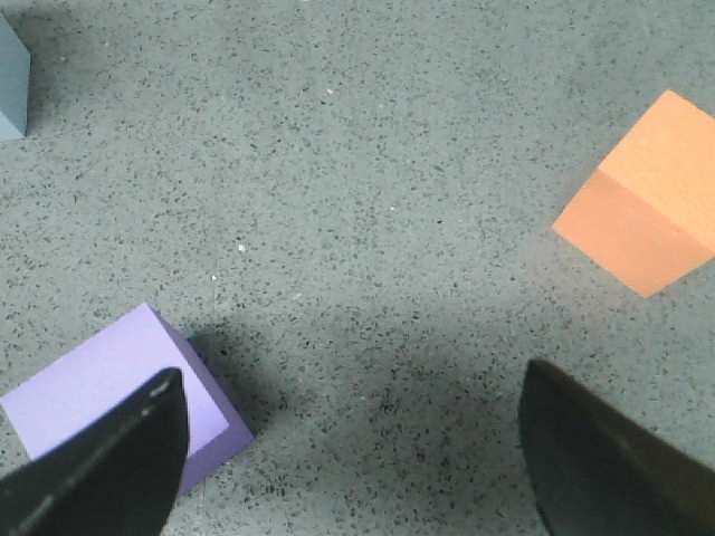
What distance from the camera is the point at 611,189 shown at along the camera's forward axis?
245 mm

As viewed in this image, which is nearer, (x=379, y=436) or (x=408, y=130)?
(x=379, y=436)

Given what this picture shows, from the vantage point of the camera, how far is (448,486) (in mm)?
250

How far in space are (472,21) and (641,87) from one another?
11.1 centimetres

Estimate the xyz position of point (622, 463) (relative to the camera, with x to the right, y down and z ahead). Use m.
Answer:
(0.035, 0.028, 0.073)

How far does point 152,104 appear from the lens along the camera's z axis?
1.061 ft

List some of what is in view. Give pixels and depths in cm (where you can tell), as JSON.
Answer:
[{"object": "orange block", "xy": [648, 201], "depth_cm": 23.6}, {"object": "light purple cube", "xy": [117, 391]}]

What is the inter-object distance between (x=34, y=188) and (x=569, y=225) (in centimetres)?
28.6

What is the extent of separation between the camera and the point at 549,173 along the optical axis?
312 mm

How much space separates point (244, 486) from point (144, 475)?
16.4 centimetres

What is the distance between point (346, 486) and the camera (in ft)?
0.815

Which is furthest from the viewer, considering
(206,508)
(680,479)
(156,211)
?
(156,211)

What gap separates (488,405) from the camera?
0.864 ft

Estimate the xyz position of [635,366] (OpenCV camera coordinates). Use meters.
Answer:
(0.138, 0.055, 0.272)

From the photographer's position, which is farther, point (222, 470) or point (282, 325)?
point (282, 325)

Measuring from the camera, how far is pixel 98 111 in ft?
1.051

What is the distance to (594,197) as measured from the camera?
0.843 ft

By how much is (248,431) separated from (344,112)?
18.5 cm
